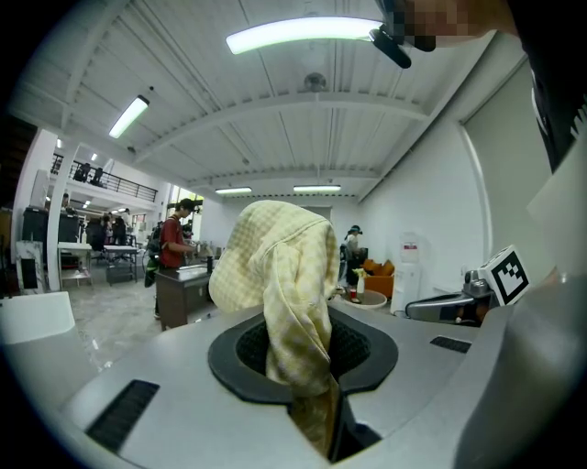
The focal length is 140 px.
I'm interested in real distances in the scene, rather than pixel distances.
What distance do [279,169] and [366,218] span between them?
3.034 m

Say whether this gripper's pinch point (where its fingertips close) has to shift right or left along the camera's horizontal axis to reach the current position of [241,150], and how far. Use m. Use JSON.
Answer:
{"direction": "left", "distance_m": 1.078}

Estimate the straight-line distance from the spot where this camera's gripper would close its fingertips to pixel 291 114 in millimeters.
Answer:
2255

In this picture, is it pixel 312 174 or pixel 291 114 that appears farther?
pixel 312 174

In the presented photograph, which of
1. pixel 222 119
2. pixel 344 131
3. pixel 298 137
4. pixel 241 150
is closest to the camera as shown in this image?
pixel 222 119

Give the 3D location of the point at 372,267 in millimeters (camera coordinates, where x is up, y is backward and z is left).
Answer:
(-786, -2922, -1759)

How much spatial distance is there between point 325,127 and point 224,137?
5.550 feet

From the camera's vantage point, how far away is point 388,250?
2744mm

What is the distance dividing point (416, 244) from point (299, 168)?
2764mm

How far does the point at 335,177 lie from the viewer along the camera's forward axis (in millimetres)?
3002

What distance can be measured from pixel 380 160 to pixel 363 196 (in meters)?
1.716

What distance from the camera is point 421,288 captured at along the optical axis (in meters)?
1.539

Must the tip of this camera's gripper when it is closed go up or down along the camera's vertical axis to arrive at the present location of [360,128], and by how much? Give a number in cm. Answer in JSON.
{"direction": "up", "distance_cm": 166.9}

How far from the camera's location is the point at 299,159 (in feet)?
8.912

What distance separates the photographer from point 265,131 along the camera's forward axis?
1.904 meters

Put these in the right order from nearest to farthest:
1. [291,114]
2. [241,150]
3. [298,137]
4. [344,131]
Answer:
1. [291,114]
2. [344,131]
3. [298,137]
4. [241,150]

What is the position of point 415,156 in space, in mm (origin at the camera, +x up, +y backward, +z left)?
(1277, -1677, -1937)

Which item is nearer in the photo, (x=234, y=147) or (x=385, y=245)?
(x=234, y=147)

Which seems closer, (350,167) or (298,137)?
(298,137)

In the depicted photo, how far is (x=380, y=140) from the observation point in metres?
1.879

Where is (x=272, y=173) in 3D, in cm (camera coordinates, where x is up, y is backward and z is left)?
(147.5, -319.4, 57.5)

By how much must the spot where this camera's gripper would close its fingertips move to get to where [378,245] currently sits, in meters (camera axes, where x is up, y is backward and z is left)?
(-0.256, -3.165, -2.101)

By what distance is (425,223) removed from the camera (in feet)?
5.274

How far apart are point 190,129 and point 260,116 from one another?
1059 millimetres

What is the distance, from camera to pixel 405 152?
1.727 m

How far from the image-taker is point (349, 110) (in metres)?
1.412

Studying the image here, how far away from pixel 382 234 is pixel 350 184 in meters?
1.703
